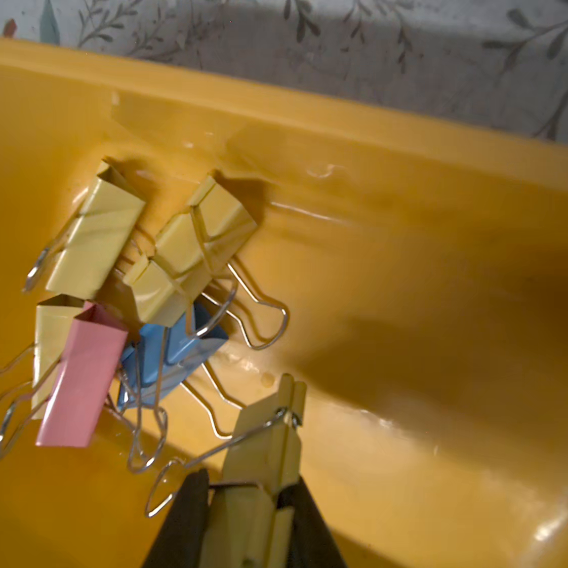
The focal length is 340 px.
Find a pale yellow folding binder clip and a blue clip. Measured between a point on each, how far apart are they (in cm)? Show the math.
Pale yellow folding binder clip: pixel (85, 247), depth ≈ 13.7 cm
Blue clip: pixel (187, 353), depth ≈ 13.2 cm
Offset in the image plane ≈ 5.7 cm
Depth offset = 13.7 - 13.2 = 0.5 cm
Distance = sqrt(offset in the image plane^2 + depth offset^2) = sqrt(5.7^2 + 0.5^2) = 5.7 cm
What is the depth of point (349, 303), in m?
0.125
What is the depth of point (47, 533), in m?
0.141
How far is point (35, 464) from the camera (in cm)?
15.8
